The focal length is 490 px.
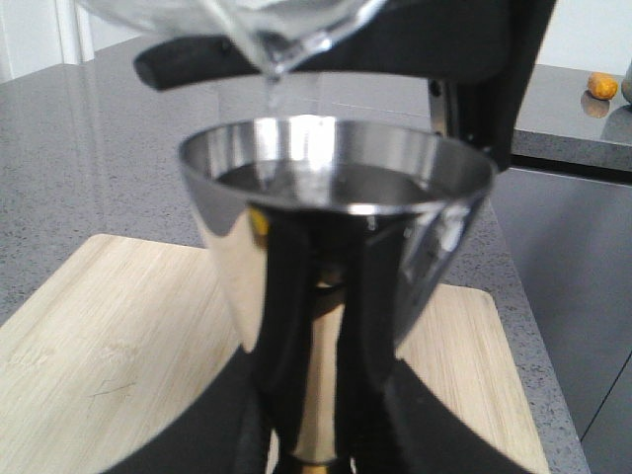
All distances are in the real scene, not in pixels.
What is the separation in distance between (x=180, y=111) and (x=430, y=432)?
63.2 centimetres

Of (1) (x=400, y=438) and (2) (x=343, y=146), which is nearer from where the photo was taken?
(1) (x=400, y=438)

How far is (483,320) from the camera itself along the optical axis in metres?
0.305

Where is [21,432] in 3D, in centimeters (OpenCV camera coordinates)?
(-12.7, 9.3, 21.1)

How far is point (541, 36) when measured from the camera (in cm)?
11.6

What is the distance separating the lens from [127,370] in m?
0.245

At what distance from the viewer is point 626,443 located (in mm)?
999

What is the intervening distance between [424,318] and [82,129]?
1.469ft

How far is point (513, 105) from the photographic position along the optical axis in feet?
0.421

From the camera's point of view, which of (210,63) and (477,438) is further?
(210,63)

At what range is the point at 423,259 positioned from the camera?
67 mm

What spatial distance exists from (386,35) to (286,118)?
0.095 feet

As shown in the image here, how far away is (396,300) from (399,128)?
58mm

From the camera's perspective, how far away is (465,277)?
0.378 m

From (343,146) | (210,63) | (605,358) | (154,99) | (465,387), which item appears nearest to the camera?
(210,63)

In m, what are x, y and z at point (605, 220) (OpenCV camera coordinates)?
(0.460, 0.006, 0.783)

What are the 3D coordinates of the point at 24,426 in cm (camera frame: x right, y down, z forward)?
(-12.7, 9.1, 21.4)

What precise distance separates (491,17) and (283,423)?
8.8 centimetres

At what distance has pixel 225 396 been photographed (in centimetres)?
7.6

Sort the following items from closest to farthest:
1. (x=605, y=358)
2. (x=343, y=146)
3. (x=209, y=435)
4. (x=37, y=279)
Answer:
(x=209, y=435) → (x=343, y=146) → (x=37, y=279) → (x=605, y=358)

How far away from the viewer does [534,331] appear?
33.1 centimetres

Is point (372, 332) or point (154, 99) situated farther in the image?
point (154, 99)

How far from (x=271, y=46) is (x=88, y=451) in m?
0.196
